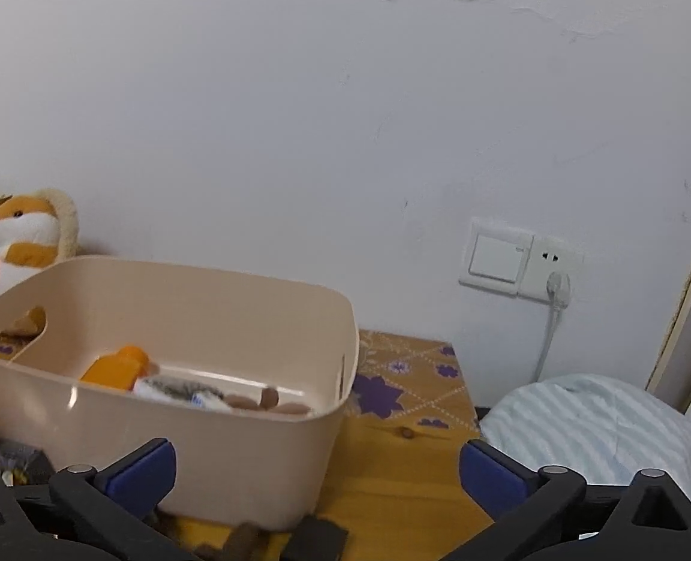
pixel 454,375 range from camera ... 534 mm.
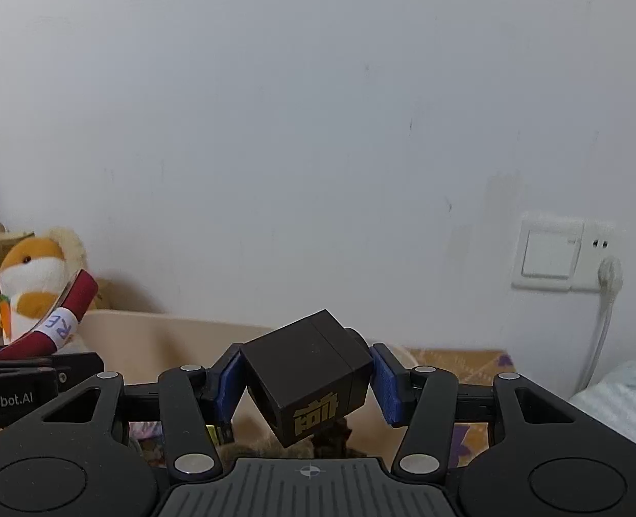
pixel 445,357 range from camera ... 441 mm.
